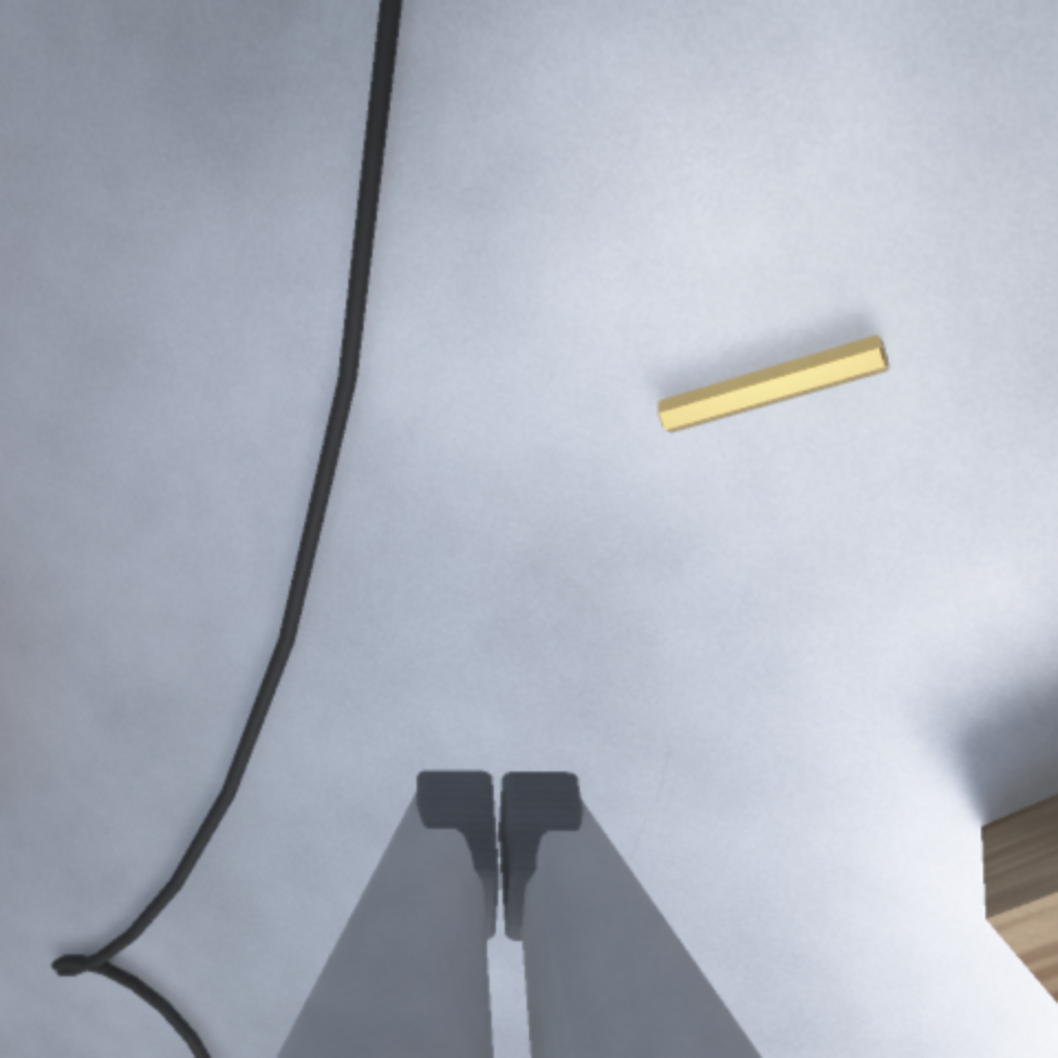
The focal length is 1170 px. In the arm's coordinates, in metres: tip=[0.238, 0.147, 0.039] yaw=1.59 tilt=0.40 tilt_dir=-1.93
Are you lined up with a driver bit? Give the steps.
Driver bit: at (774, 384)
Where the gripper would land: (627, 559)
Offset right in the picture: about 0.020 m
Offset up in the picture: about 0.034 m
Picture right, in the arm's axes = (cos(yaw), sin(yaw)) = (cos(1.59), sin(1.59)) = (-0.019, 1.000)
Picture up, in the arm's axes = (-sin(yaw), cos(yaw)) = (-1.000, -0.019)
Move = offset right * picture right + offset up * picture up = 0.020 * (-0.019, 1.000) + 0.034 * (-1.000, -0.019) = (-0.034, 0.019) m
New position = tip + move = (0.238, 0.147) + (-0.034, 0.019) = (0.204, 0.166) m
Distance to move = sqrt((-0.034)^2 + 0.019^2) = 0.039 m
Lined up (within 0.02 m)? 0.039 >= 0.02, so no
